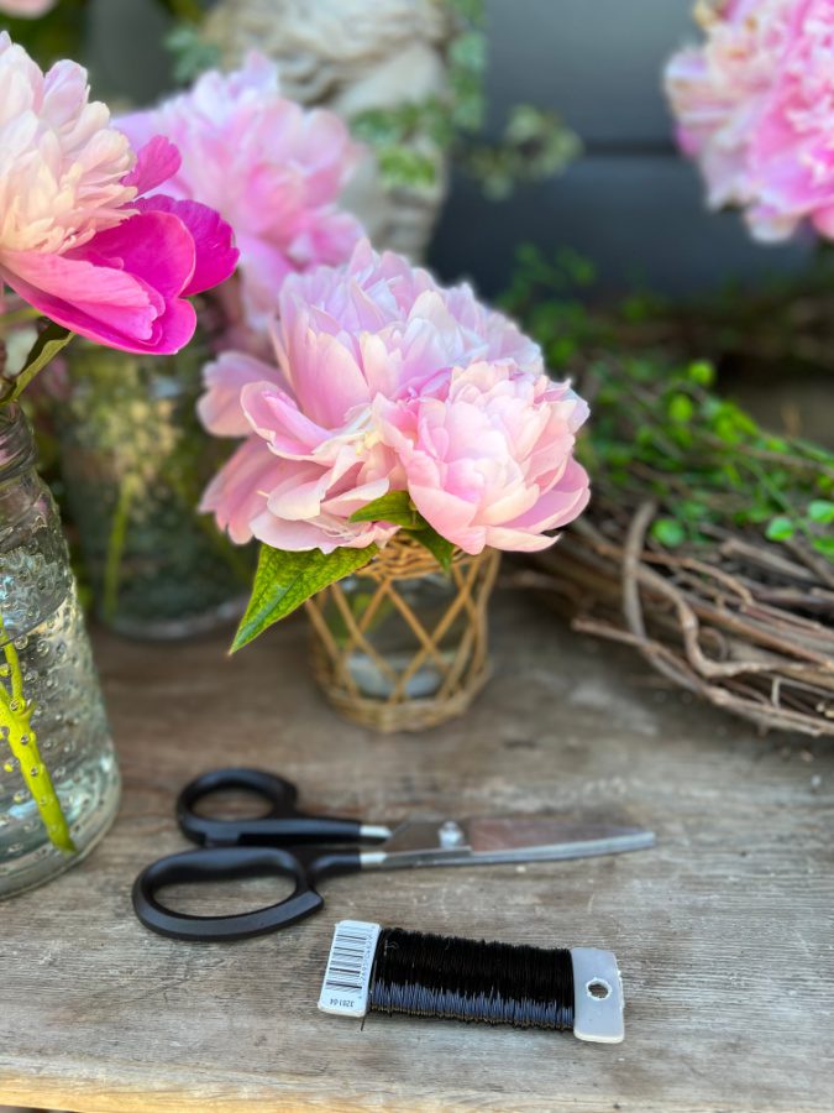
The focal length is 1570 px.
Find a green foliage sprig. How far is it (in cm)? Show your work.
Position in the image: (326, 568)
Opposite edges: (232, 642), (420, 516)
Apparent size = √((420 − 232)² + (642 − 516)²) = 226 px
Real size ≈ 8.1 cm
Distance = focal length × real size / apparent size = 1570 × 8.1 / 226 = 56.3 cm
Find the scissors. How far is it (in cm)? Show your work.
Position in the image: (337, 850)
Opposite edges: (134, 883), (649, 831)
Apparent size = √((649 − 134)² + (883 − 831)²) = 518 px
Real size ≈ 20.0 cm
Distance = focal length × real size / apparent size = 1570 × 20.0 / 518 = 60.6 cm
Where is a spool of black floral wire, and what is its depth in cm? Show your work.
Position in the image: (472, 982)
Opposite edges: (329, 965), (620, 997)
Apparent size = √((620 − 329)² + (997 − 965)²) = 293 px
Real size ≈ 10.1 cm
Distance = focal length × real size / apparent size = 1570 × 10.1 / 293 = 54.1 cm
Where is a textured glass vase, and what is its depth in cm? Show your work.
Position in the image: (146, 492)
Opposite edges: (114, 351), (178, 636)
Apparent size = √((178 − 114)² + (636 − 351)²) = 292 px
Real size ≈ 13.5 cm
Distance = focal length × real size / apparent size = 1570 × 13.5 / 292 = 72.6 cm
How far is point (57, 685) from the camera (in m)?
0.59
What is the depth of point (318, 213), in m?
0.65
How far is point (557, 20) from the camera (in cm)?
90.1
